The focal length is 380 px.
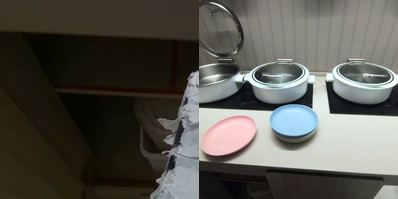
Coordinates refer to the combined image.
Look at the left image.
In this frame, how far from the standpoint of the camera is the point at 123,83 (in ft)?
2.35

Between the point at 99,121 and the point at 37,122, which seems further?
the point at 99,121

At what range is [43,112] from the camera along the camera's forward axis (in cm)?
67.9

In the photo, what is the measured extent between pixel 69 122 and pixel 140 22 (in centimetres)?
52.1

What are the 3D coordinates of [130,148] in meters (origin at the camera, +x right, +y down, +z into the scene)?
(0.089, 0.141, 1.071)

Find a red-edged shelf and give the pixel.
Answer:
(117, 90)

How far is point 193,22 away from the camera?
1.082ft

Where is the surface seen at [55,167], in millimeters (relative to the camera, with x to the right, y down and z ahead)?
(-81, 134, 775)

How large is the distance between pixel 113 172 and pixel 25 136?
51.1 centimetres

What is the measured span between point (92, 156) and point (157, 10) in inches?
30.87

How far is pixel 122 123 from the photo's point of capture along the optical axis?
3.553 ft

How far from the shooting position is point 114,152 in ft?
3.54

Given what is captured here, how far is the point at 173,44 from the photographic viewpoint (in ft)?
2.42

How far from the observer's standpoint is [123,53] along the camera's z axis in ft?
2.44

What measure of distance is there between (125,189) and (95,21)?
2.508ft

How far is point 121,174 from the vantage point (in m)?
1.08

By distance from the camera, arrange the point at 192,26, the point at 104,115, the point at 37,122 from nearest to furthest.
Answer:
the point at 192,26
the point at 37,122
the point at 104,115
